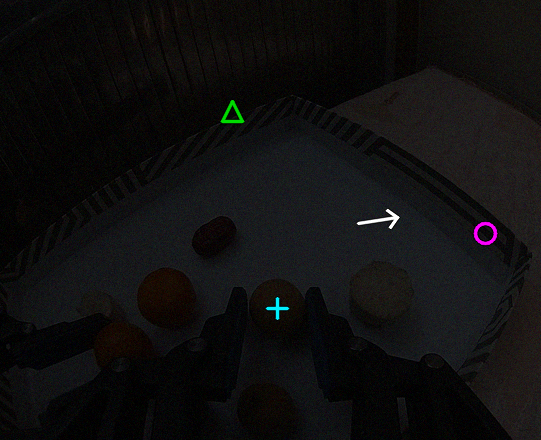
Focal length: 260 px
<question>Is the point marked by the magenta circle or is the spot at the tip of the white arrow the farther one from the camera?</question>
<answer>The spot at the tip of the white arrow.</answer>
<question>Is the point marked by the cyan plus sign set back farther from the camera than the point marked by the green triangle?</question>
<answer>Nope.</answer>
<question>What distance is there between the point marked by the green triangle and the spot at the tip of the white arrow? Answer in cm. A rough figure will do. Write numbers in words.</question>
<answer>Twenty-nine centimetres.</answer>
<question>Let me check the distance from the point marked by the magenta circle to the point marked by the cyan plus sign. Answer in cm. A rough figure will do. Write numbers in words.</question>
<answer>Thirteen centimetres.</answer>
